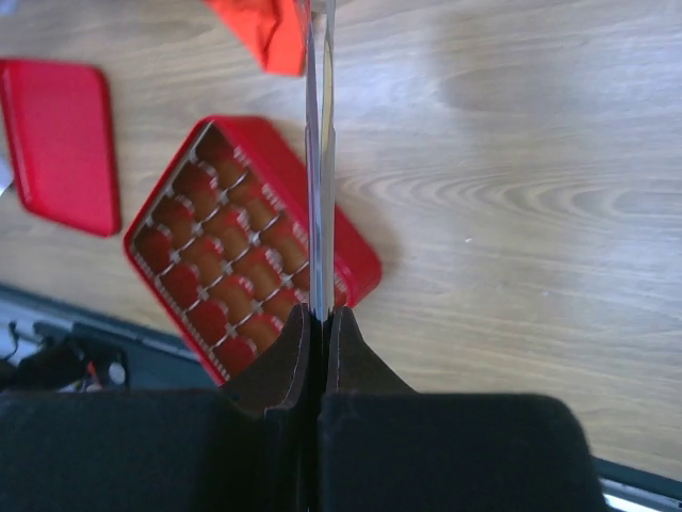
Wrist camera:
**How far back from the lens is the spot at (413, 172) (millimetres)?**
311 mm

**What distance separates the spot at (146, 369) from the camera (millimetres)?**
540 mm

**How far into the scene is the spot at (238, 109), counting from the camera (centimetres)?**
36.3 cm

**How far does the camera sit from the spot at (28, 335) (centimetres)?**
64.3 cm

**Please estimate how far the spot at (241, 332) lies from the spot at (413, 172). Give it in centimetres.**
20.9 cm

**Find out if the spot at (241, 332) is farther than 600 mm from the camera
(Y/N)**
N

